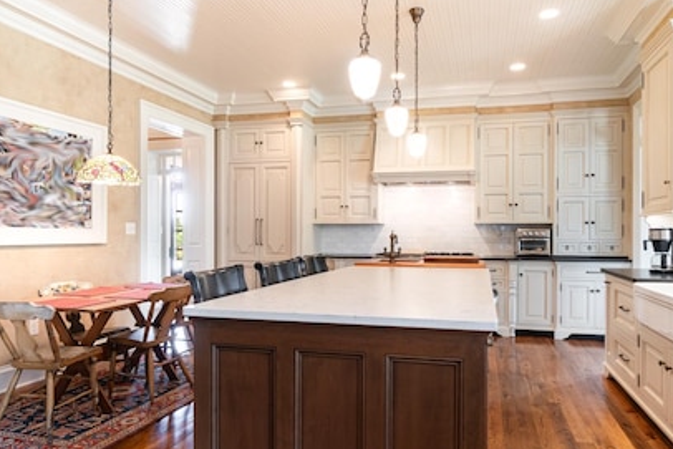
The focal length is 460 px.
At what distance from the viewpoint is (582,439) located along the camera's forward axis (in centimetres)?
244

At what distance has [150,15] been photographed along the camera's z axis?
3989mm

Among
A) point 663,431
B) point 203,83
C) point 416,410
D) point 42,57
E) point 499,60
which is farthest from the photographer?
point 203,83

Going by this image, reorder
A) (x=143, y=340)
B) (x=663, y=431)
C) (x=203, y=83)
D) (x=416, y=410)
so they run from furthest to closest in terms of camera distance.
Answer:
(x=203, y=83) > (x=143, y=340) > (x=663, y=431) > (x=416, y=410)

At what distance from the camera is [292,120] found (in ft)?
19.2

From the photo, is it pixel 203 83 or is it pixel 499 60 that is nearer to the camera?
pixel 499 60

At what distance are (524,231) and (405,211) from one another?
155cm

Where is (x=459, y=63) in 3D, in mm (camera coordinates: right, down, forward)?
(1314, -1677, 4781)

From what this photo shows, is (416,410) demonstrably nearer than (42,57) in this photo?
Yes

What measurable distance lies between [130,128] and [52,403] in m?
2.83

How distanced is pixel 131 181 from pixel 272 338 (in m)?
2.51

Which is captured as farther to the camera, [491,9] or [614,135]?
[614,135]

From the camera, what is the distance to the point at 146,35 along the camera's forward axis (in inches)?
173

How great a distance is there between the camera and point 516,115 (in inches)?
212

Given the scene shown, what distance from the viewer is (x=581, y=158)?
16.8 feet

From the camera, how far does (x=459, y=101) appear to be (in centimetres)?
548

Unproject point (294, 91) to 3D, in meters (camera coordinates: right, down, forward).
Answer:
(-0.48, -1.60, 5.75)

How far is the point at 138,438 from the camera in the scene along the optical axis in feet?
8.82

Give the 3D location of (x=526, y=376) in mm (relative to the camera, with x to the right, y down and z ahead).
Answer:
(1569, 1256, 3594)

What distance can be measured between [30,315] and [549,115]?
5.24 meters

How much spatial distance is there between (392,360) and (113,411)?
2.36 meters

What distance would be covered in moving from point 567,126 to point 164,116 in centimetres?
453

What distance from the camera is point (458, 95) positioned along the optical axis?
546 cm
